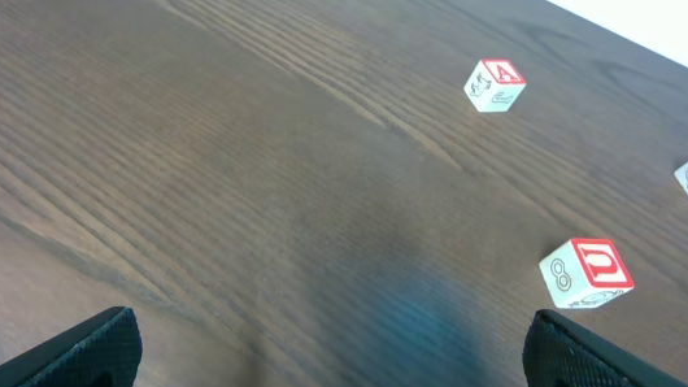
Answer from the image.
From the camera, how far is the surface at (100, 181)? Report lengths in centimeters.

22.2cm

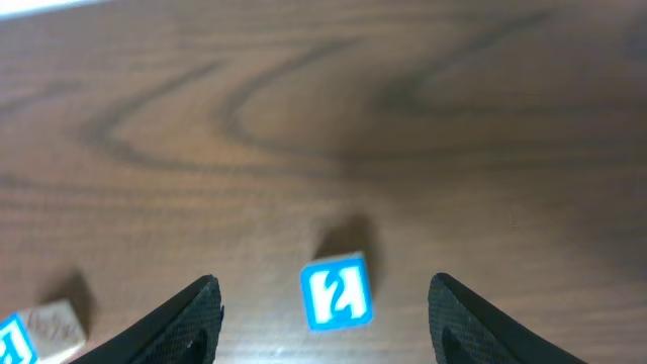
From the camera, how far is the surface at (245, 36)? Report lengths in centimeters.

21.1cm

